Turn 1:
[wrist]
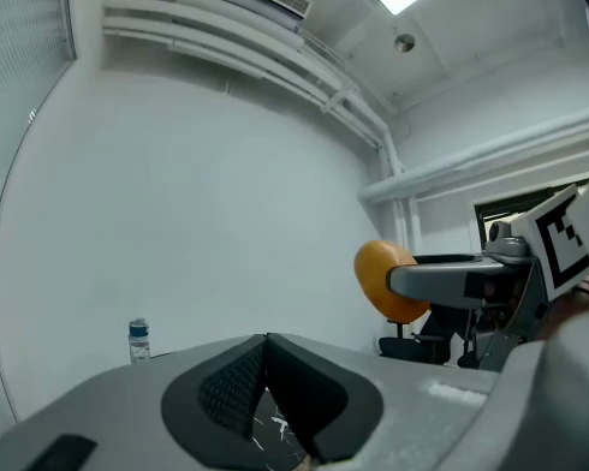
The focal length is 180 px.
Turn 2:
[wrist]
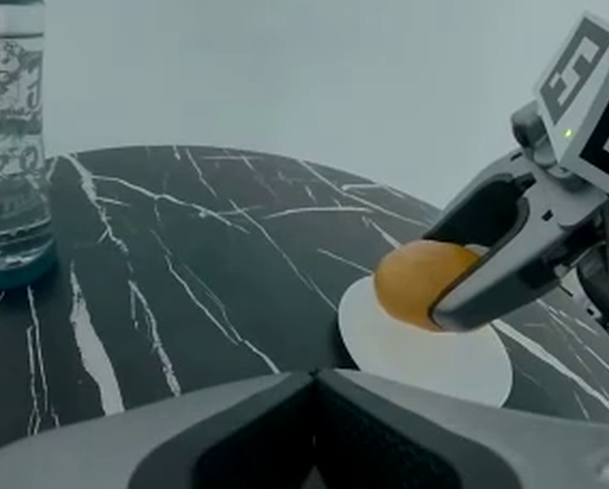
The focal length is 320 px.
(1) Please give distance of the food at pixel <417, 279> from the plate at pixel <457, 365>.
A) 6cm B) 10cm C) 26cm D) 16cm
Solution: B
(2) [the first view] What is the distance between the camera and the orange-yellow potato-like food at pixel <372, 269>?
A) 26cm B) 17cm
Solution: B
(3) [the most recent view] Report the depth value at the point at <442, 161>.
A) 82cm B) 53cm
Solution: A
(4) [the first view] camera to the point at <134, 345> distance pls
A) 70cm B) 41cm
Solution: B
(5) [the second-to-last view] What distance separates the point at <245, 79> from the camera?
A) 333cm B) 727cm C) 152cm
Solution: C
